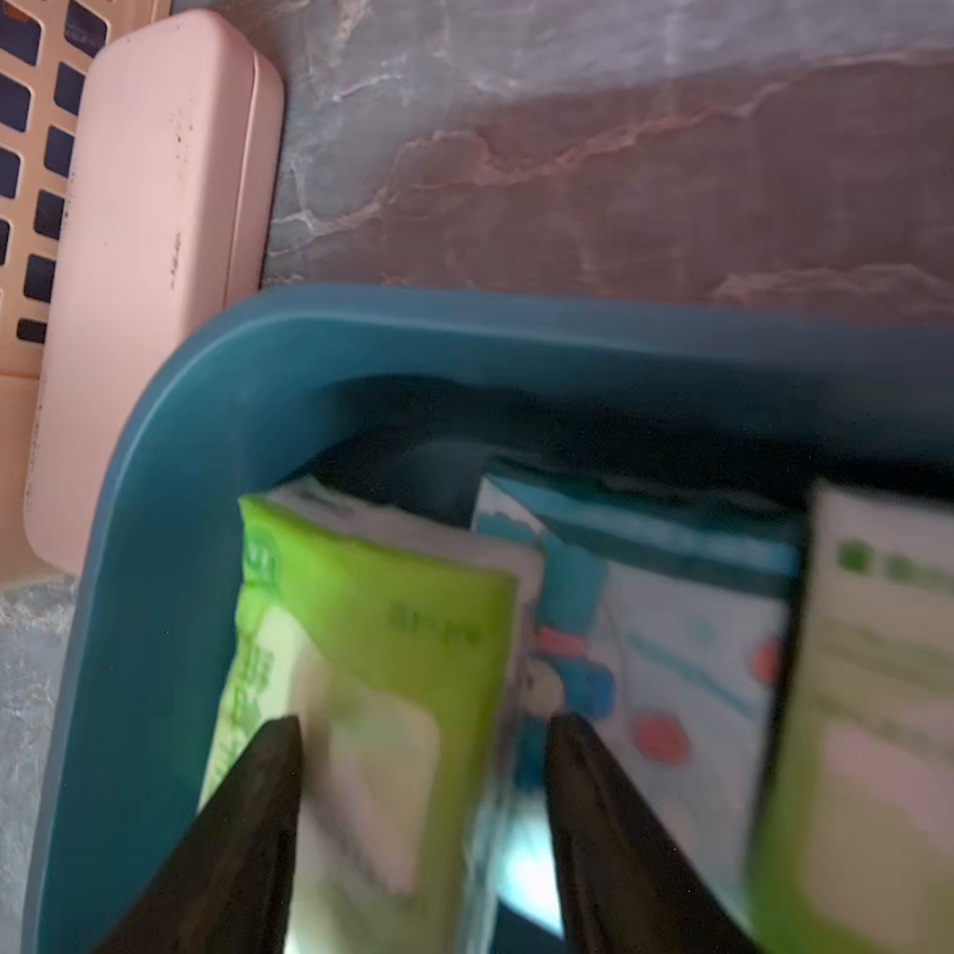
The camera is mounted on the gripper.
Measured sideways from the fingers, the position of the pink case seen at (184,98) is 69 millimeters to the left.
Seen from the gripper's frame, the fingertips reach the green packet seen at (376,632) by moving 6 millimeters to the left, 24 millimeters up and 1 millimeter forward.
Only counting the approach direction, the pink case is forward of the fingertip plane by 128 millimeters.
Viewed through the wrist-mounted camera, the pink case is displaced vertically from the gripper's boresight by 90 millimeters up.
